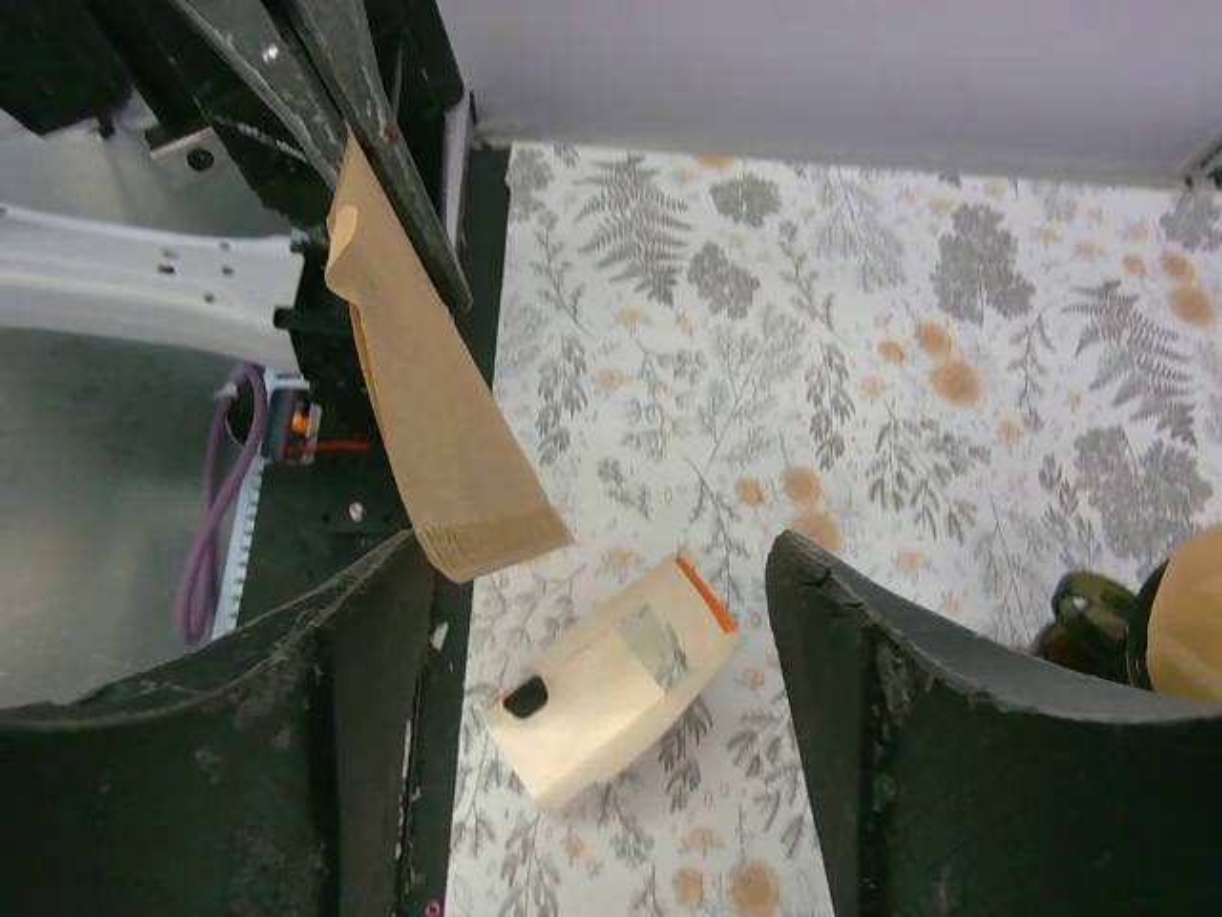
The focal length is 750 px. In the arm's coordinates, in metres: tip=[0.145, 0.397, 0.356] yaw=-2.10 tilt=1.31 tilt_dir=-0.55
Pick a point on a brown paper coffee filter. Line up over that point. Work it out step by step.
Brown paper coffee filter: pixel (482, 511)
Going straight down, the gripper lands at: (553, 717)
Offset right in the image ≈ -0.022 m
Offset up in the image ≈ 0.007 m
Image right, in the arm's axes = (cos(yaw), sin(yaw)) = (cos(-2.10), sin(-2.10)) = (-0.505, -0.863)
Image up, in the arm's axes = (-sin(yaw), cos(yaw)) = (0.863, -0.505)
Move = offset right · image right + offset up · image up = -0.022 · (-0.505, -0.863) + 0.007 · (0.863, -0.505) = (0.017, 0.015) m
Goal = tip + move = (0.145, 0.397) + (0.017, 0.015) = (0.162, 0.412) m
Distance to move = √(0.017² + 0.015²) = 0.023 m
Lined up before moving (within 0.02 m)? 0.023 ≥ 0.02, so no
